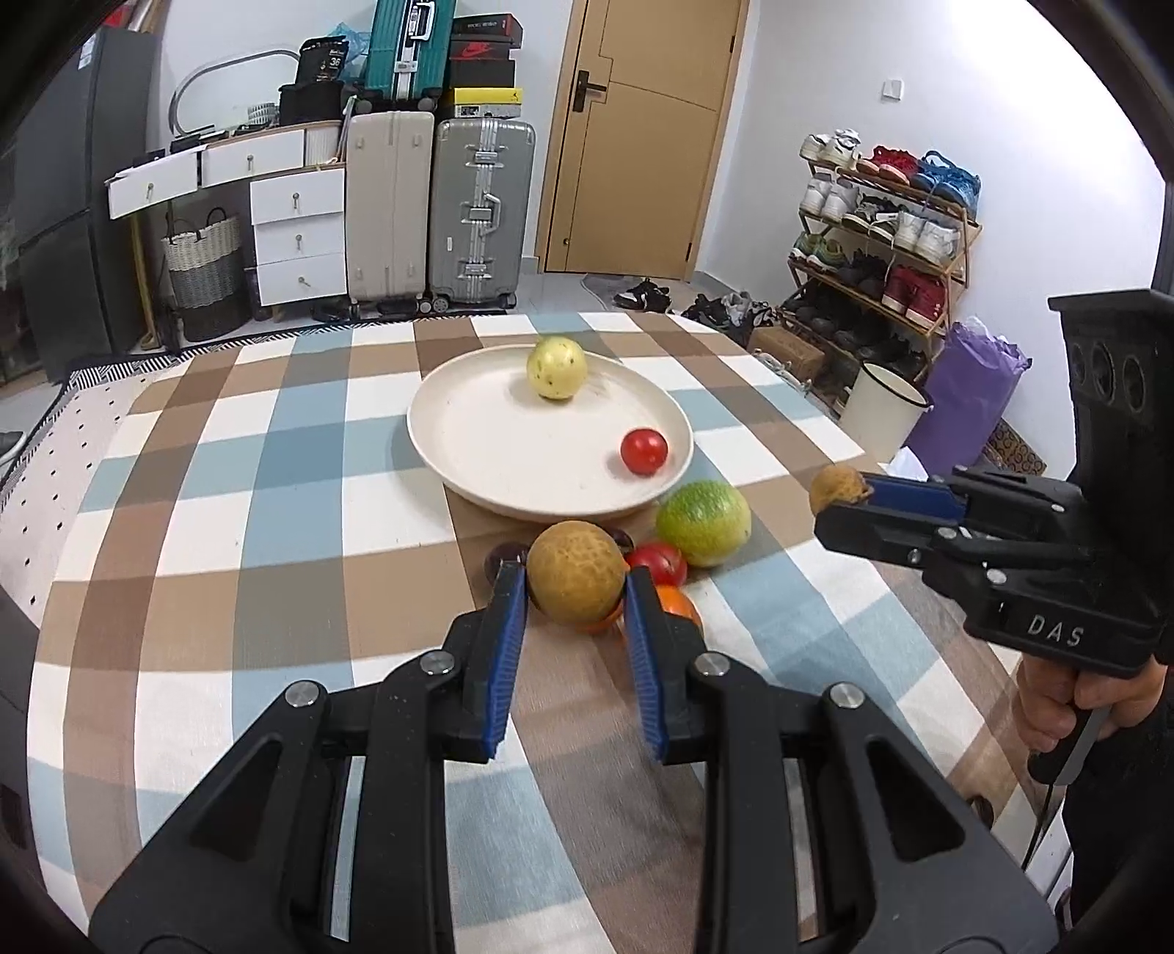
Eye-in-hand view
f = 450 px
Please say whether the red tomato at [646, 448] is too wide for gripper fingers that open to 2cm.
yes
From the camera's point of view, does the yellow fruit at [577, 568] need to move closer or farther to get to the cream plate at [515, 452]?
farther
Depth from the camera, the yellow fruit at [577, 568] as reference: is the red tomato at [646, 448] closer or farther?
farther
